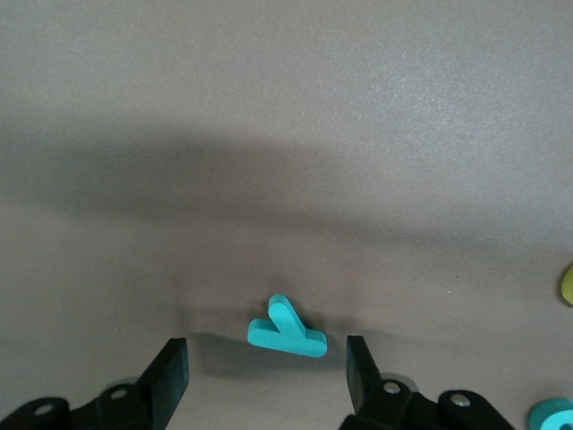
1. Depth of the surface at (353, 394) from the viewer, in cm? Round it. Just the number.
14
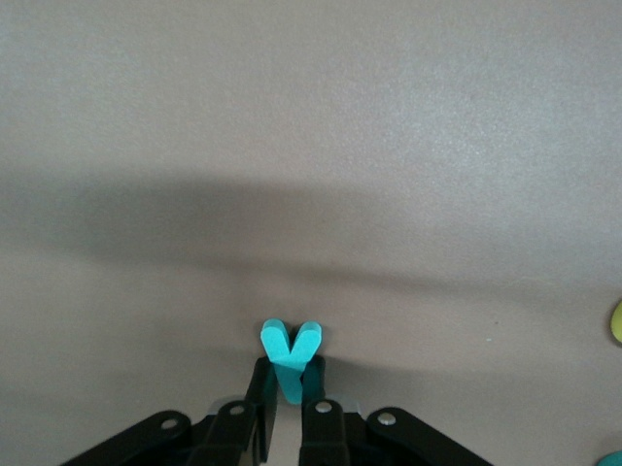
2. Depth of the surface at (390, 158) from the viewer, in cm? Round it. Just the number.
14
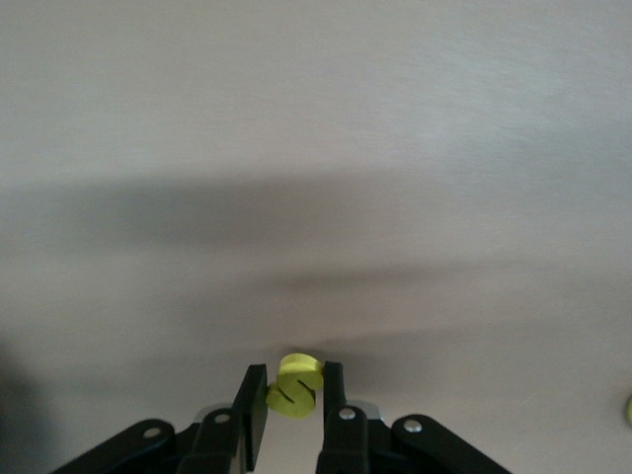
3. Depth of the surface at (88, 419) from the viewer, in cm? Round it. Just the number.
18
